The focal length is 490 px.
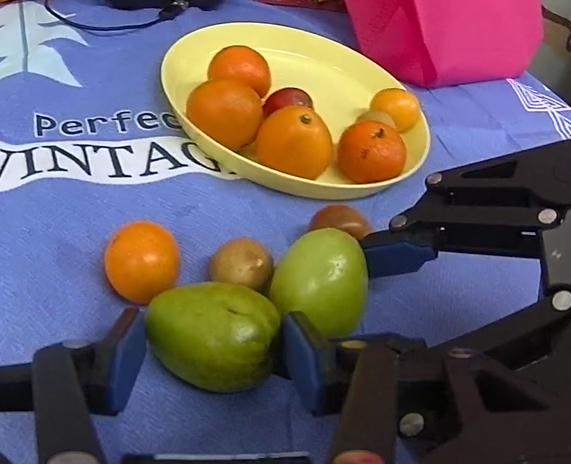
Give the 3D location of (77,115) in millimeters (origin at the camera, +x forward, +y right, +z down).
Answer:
(260, -120, -68)

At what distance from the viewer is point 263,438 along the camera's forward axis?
161 millimetres

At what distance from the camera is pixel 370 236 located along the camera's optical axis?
201 mm

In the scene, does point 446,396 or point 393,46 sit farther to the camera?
point 393,46

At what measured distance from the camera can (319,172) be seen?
0.846 feet

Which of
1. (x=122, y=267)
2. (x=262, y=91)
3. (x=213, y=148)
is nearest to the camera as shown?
(x=122, y=267)

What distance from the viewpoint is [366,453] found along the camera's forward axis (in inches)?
2.63

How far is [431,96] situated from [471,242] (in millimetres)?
261

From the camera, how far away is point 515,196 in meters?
0.182

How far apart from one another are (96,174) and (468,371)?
0.198 metres

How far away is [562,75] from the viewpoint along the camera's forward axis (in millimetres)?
1071

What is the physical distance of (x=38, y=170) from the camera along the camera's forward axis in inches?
8.56

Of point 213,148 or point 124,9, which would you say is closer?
point 213,148

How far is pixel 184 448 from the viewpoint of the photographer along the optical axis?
15.0 centimetres

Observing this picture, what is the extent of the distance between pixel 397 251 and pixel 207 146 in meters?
0.120

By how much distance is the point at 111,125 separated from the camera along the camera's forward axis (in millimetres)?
262

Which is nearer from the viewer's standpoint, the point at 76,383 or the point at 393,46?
the point at 76,383

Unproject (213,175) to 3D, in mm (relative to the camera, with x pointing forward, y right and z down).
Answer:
(256, -38, -30)

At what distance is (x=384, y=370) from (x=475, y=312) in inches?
6.17

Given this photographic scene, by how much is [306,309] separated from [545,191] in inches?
4.06

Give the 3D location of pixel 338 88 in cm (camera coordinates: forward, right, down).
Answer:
(36.4, 4.2, -10.9)

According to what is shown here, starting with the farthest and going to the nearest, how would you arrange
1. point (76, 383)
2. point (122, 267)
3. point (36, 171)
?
point (36, 171) > point (122, 267) > point (76, 383)

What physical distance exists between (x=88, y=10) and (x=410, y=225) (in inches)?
12.68
